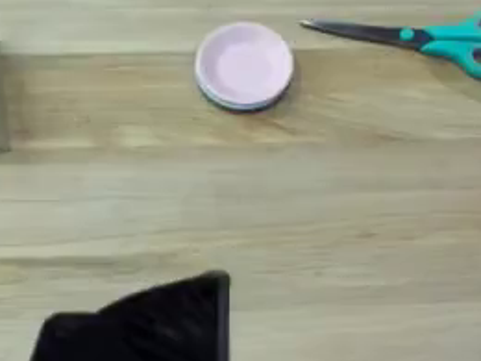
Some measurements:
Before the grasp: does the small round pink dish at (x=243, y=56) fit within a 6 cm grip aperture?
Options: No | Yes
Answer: No
